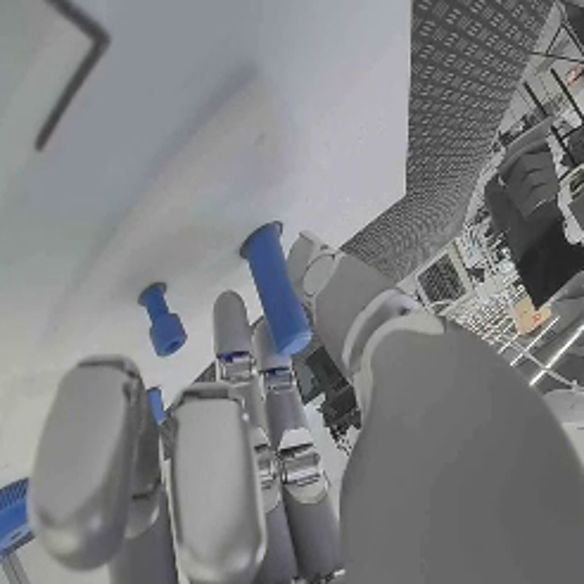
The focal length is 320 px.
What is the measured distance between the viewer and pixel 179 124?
0.071m

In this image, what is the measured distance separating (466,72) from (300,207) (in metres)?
0.099

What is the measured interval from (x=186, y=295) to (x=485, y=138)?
0.226m

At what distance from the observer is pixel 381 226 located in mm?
260

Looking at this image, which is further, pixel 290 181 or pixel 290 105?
pixel 290 181

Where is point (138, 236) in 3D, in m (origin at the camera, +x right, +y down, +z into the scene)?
(-0.045, -0.015, 0.091)

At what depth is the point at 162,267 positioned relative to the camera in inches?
4.40

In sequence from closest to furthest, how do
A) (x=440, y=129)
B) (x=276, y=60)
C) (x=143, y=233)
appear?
(x=276, y=60) < (x=143, y=233) < (x=440, y=129)

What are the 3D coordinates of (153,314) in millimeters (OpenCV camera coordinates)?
(-52, 5, 116)

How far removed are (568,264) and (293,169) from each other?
395.6 centimetres

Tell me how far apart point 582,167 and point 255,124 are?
8.287 feet

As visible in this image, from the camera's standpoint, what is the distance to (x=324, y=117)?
9.9cm

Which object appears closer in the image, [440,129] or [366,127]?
[366,127]

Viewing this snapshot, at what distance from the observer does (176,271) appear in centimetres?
12.1

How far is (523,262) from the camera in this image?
9.022 feet

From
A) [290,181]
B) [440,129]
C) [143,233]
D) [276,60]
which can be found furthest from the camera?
[440,129]

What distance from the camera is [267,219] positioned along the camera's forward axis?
0.437ft

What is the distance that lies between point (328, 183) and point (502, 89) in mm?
127

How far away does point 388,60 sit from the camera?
91 mm

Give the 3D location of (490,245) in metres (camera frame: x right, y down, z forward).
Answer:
(2.138, -0.508, 3.107)

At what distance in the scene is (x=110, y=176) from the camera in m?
0.068

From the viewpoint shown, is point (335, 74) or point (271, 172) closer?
point (335, 74)

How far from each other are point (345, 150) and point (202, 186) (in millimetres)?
58
